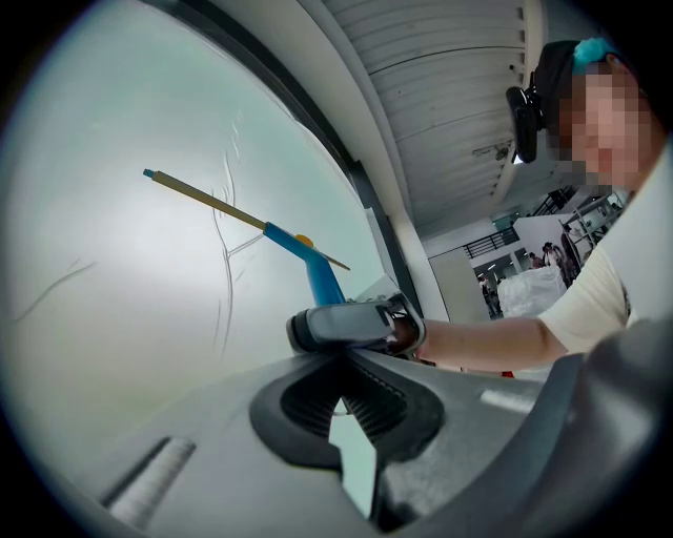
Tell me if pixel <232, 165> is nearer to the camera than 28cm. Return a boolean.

True

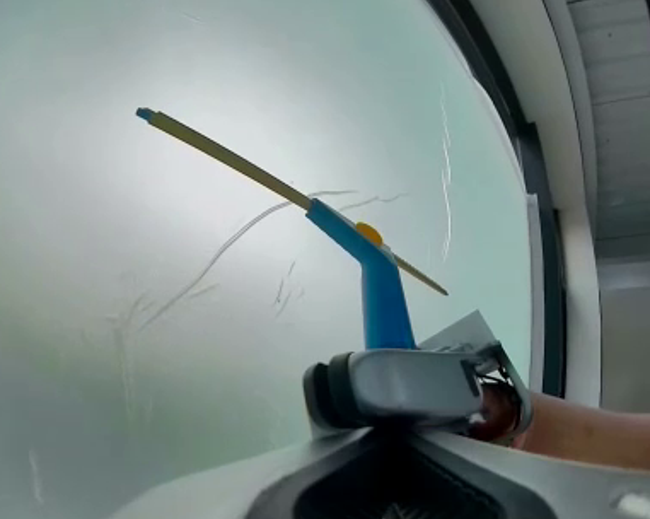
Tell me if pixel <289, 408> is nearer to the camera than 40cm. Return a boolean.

True

